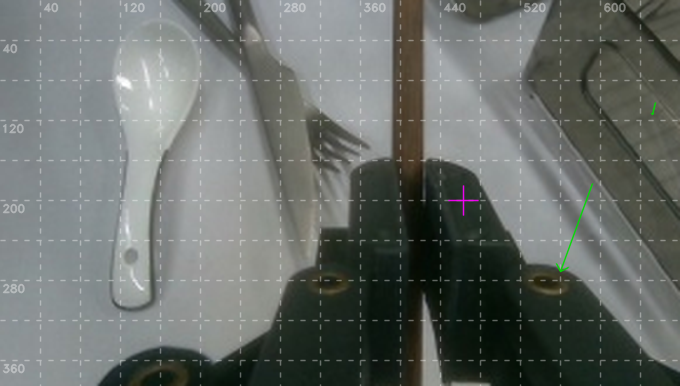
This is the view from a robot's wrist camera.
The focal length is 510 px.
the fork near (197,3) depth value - 27.6 cm.
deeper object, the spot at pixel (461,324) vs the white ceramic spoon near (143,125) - The white ceramic spoon near (143,125).
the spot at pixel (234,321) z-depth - 20.7 cm.
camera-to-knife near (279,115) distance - 23.4 cm.
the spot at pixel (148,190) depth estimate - 22.2 cm.
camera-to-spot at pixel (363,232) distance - 7.4 cm.
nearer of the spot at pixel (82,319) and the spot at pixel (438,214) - The spot at pixel (438,214).
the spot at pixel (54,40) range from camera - 27.4 cm.
